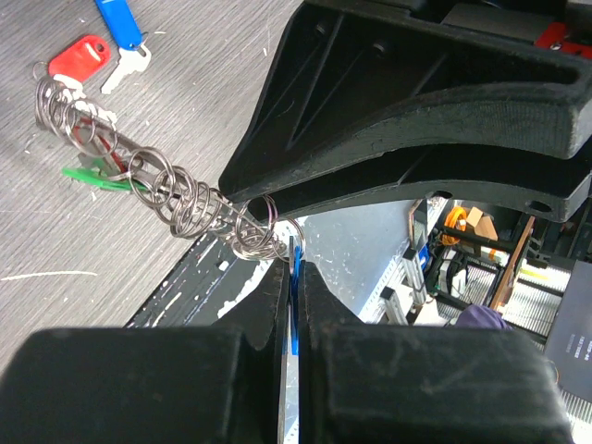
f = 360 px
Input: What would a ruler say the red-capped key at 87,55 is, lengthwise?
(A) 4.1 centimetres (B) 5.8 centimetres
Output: A
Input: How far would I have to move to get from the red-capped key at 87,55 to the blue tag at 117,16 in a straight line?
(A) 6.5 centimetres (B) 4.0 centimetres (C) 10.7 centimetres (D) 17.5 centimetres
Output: B
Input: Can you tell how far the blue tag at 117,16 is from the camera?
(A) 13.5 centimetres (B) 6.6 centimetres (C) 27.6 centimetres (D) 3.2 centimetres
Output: C
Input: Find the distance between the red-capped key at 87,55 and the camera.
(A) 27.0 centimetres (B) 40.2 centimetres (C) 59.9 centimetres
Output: A
